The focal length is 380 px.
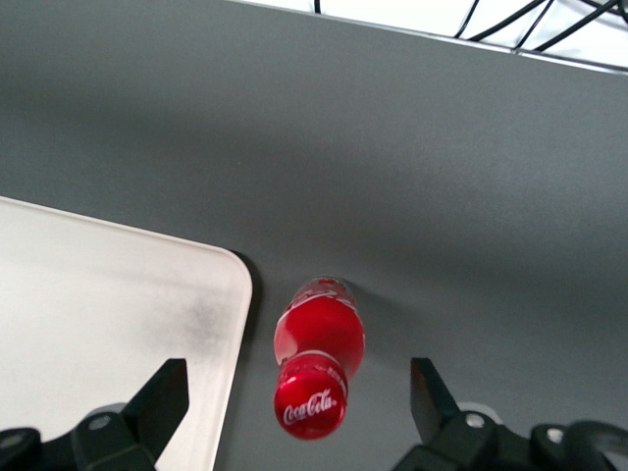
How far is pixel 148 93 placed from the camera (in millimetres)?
316

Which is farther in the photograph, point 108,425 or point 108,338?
point 108,338

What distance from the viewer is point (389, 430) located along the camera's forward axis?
31.5 centimetres

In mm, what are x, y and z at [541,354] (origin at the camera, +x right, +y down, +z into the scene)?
(187, 100, 314)

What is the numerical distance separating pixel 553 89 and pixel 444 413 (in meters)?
0.316

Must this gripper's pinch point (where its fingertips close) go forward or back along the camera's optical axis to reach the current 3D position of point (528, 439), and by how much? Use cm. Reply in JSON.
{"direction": "back", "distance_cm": 6.0}

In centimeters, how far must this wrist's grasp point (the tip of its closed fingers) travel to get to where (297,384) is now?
2.3

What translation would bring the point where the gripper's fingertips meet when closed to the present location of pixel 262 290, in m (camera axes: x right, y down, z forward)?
(-0.037, -0.008, 0.160)

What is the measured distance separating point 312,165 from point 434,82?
123mm

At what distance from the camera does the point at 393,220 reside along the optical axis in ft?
1.033

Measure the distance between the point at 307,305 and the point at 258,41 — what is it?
0.239 m

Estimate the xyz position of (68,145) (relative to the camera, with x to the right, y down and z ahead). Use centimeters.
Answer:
(-21.1, -7.6, 31.7)

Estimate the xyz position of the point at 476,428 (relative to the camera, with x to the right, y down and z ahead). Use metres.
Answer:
(0.038, 0.047, 0.091)

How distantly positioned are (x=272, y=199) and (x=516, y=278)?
21.4 cm

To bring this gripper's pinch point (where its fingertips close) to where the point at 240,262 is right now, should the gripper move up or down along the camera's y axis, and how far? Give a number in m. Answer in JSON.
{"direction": "up", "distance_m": 0.032}

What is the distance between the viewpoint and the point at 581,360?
314 millimetres

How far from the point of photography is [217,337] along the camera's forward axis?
1.030ft

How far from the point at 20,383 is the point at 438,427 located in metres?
0.363

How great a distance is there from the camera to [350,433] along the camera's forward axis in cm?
31.5

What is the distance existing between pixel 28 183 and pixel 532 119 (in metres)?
0.427

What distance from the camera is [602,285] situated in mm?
314

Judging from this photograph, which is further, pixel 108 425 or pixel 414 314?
pixel 414 314

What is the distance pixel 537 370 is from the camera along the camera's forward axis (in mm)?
314

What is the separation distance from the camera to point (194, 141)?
0.316 m
